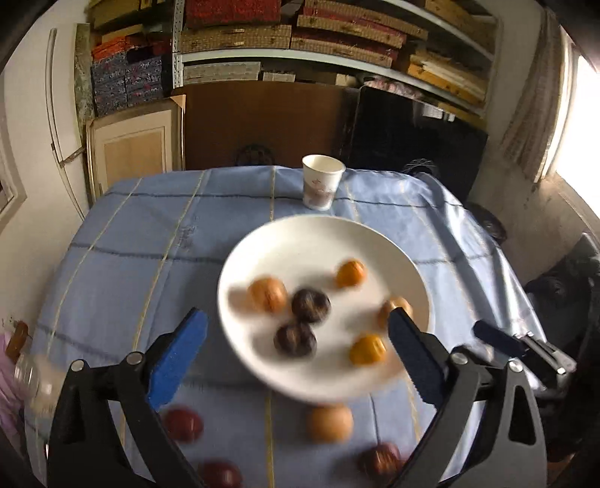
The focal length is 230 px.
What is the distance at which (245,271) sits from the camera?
27.7cm

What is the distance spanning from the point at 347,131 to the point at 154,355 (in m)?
1.267

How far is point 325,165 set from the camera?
0.402 metres

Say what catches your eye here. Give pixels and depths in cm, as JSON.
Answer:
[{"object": "white plate", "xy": [375, 240], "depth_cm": 33.0}, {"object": "blue cloth", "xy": [150, 240], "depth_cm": 31.7}]

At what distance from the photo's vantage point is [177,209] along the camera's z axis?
0.380m

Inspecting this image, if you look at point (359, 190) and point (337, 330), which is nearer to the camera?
point (337, 330)

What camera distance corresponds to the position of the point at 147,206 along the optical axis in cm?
37.5

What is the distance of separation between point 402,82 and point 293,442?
60.33 inches

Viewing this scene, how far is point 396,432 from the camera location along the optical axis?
6.58 inches

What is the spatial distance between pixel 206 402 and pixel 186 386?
2.7cm

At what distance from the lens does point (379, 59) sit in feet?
2.729

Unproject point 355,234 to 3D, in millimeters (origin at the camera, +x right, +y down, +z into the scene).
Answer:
(88, -20, 340)

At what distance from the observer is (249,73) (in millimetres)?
895

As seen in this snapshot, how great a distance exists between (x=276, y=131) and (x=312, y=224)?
92.9 cm

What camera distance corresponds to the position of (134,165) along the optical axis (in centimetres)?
94.5

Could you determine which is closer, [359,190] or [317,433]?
[317,433]

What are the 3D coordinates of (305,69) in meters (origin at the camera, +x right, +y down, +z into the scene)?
(0.048, -0.936, 0.950)

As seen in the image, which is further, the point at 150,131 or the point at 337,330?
the point at 150,131
